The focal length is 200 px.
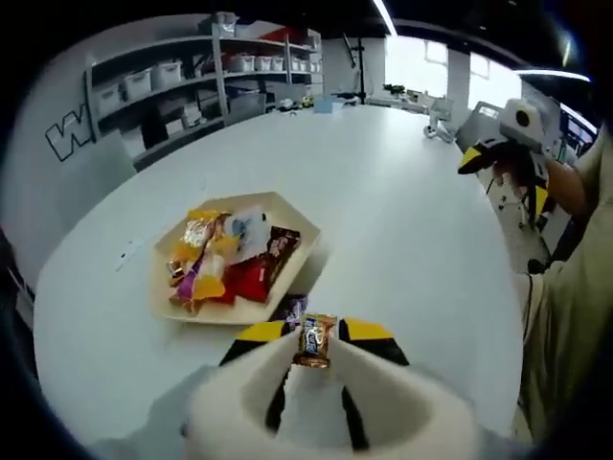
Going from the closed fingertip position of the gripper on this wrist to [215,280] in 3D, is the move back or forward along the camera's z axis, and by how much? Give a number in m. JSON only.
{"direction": "forward", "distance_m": 0.037}

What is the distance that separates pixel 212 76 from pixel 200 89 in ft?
1.593

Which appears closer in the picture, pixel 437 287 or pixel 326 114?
pixel 437 287

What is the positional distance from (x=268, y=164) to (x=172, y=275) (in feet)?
1.122

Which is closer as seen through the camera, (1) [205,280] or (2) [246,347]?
(2) [246,347]

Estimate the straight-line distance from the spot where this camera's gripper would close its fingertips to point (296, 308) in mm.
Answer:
60

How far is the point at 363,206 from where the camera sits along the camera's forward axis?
11.98 inches

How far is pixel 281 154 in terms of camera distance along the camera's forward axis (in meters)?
0.503

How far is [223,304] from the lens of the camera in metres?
0.181

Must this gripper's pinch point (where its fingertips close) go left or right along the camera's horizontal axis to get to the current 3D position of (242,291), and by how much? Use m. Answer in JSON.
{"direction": "left", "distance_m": 0.063}

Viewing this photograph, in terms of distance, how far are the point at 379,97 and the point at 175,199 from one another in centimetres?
357.1

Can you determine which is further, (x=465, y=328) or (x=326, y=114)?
(x=326, y=114)

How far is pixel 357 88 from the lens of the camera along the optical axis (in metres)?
1.635

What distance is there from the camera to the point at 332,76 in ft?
12.368

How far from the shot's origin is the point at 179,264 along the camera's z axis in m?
0.210

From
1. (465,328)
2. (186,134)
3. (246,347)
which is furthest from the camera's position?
(186,134)

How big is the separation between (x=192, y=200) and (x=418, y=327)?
427 millimetres

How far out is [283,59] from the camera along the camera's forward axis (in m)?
2.399

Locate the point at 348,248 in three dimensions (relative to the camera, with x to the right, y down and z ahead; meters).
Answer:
(0.045, 0.021, 0.240)

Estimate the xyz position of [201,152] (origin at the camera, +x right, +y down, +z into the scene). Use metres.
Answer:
(-0.407, -0.291, 0.635)

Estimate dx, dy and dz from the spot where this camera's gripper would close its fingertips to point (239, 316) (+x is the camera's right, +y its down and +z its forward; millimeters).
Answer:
(-64, 30, 46)

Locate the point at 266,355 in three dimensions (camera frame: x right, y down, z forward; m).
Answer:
(-0.018, 0.051, 0.071)

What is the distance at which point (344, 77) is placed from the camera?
12.145 feet

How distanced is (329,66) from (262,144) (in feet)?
15.733

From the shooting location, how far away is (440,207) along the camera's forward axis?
29.5cm

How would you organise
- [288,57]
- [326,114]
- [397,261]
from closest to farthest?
[397,261] → [326,114] → [288,57]

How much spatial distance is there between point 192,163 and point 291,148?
33.3 cm
